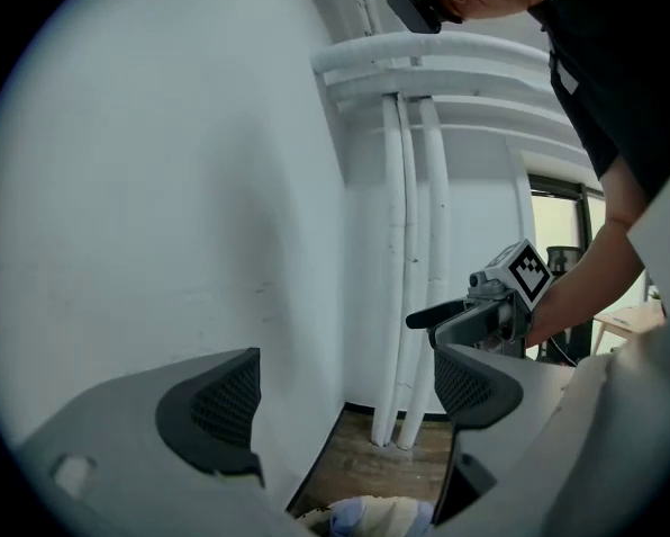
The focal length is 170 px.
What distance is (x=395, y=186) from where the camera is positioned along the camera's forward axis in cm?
66.5

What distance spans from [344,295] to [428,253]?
53.4cm

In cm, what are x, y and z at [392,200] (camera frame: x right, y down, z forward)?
(24.8, -29.3, 67.8)

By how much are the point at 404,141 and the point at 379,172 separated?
0.275 m

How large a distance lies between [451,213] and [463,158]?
364mm

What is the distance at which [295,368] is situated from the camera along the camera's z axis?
53.9cm

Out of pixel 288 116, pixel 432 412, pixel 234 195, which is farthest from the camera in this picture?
pixel 432 412

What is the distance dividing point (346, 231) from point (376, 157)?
19.67 inches

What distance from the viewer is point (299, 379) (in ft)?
1.833

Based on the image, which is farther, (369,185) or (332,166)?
(369,185)

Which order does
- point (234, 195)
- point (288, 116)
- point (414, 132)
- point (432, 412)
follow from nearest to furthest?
point (234, 195)
point (288, 116)
point (414, 132)
point (432, 412)

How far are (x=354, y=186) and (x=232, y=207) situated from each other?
0.813 meters

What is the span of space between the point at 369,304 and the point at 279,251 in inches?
26.25

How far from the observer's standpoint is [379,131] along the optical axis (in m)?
0.880

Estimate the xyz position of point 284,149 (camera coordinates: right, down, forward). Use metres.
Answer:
(-0.155, -0.359, 0.443)

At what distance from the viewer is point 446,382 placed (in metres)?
0.063

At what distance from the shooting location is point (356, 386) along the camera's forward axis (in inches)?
40.44

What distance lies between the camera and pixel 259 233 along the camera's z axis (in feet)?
1.290

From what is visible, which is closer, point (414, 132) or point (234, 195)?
point (234, 195)

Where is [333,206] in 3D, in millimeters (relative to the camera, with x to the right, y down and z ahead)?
(-10, -305, 806)

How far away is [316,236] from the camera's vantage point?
2.181 ft

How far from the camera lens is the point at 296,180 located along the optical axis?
515mm
